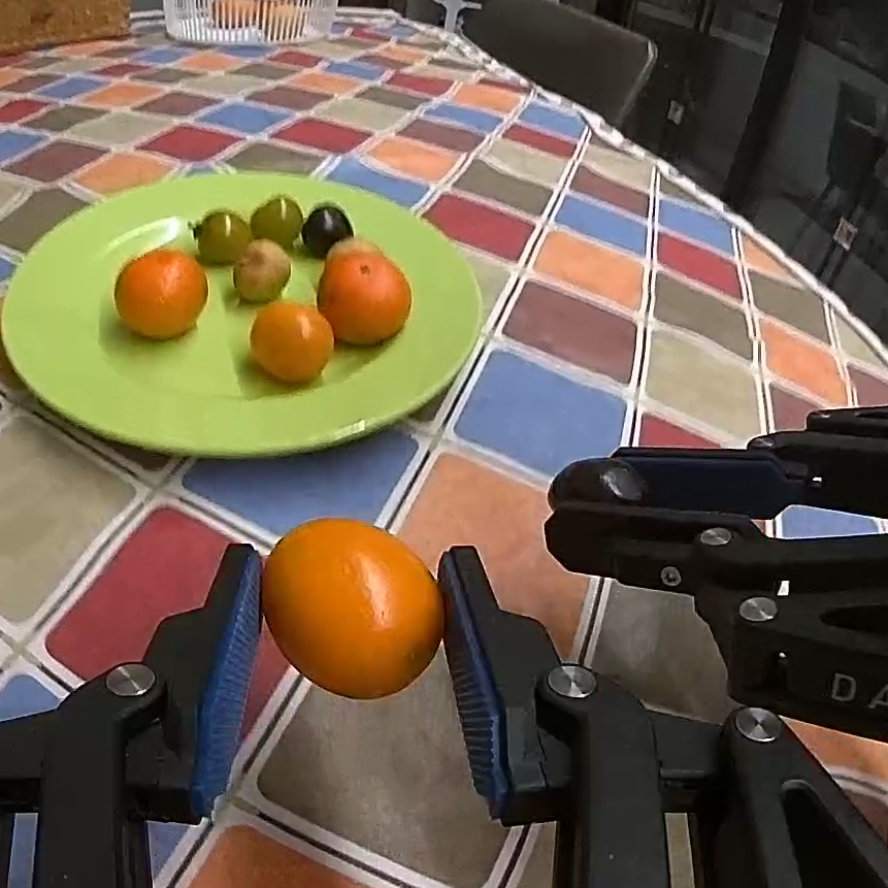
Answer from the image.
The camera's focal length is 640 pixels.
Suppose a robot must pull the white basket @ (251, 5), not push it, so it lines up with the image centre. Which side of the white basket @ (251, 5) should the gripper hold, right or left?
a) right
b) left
a)
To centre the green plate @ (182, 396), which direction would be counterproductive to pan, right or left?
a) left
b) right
b)
